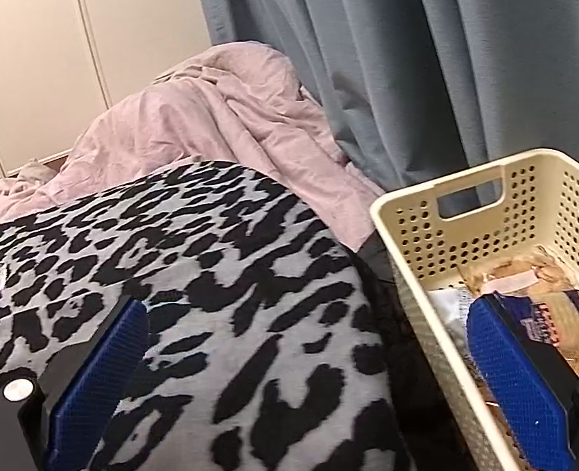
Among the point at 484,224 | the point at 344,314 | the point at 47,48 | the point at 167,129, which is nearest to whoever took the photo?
the point at 344,314

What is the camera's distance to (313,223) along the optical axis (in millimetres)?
300

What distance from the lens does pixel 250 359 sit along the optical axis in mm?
202

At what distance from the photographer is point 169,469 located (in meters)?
0.15

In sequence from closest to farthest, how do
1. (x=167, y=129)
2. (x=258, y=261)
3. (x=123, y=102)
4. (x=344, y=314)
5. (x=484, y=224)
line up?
(x=344, y=314), (x=258, y=261), (x=484, y=224), (x=167, y=129), (x=123, y=102)

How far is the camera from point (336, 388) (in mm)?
180

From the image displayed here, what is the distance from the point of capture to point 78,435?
2.81 inches

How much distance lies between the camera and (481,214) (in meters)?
0.36

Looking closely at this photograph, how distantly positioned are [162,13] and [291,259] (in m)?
1.21

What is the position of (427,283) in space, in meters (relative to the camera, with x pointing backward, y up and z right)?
(-0.394, -0.048, 0.132)

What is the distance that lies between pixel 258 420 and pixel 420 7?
1.324 ft

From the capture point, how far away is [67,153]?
4.195 ft

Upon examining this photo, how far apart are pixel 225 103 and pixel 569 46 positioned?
2.582 feet

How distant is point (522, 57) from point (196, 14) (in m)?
1.17

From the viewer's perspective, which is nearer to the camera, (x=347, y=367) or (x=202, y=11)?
(x=347, y=367)

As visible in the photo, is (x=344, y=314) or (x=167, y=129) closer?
(x=344, y=314)

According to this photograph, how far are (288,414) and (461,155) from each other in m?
0.38

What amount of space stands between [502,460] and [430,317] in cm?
10.0

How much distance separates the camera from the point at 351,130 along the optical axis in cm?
72.6

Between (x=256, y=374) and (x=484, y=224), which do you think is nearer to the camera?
(x=256, y=374)

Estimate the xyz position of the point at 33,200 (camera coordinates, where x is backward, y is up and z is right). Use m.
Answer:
(-0.850, 0.063, -0.587)

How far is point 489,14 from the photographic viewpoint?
0.952 ft

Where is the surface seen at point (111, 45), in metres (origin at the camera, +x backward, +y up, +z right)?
(-1.168, 0.584, -0.571)
